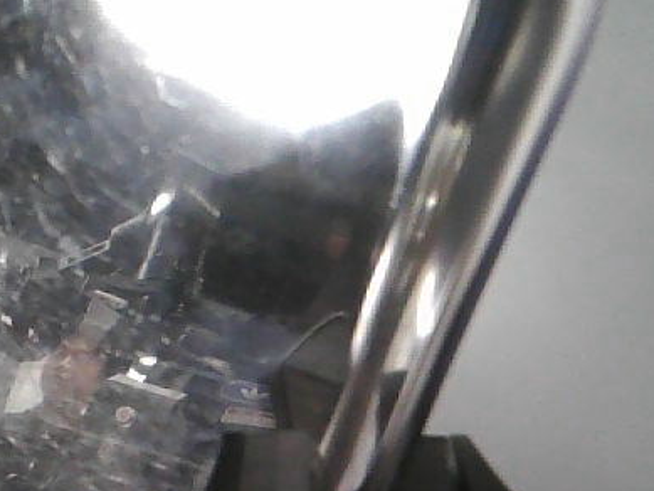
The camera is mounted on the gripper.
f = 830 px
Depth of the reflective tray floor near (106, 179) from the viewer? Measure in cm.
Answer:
Depth: 16.9 centimetres.
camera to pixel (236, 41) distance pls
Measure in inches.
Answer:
Roughly 6.3 inches.
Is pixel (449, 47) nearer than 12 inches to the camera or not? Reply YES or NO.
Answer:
YES
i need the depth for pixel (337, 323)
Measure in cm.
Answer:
Roughly 16.8 centimetres.
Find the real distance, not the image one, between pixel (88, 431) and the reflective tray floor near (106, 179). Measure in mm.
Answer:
About 55 millimetres.
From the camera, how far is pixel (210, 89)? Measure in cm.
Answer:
I'd say 16.3 centimetres.
